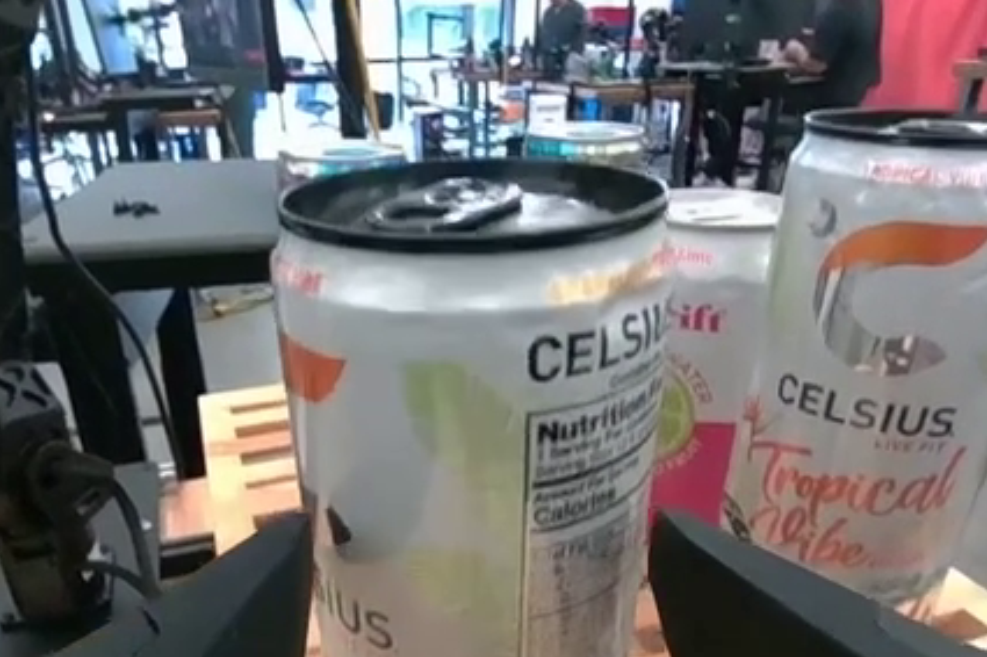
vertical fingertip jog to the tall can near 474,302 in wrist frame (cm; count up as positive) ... 3.7
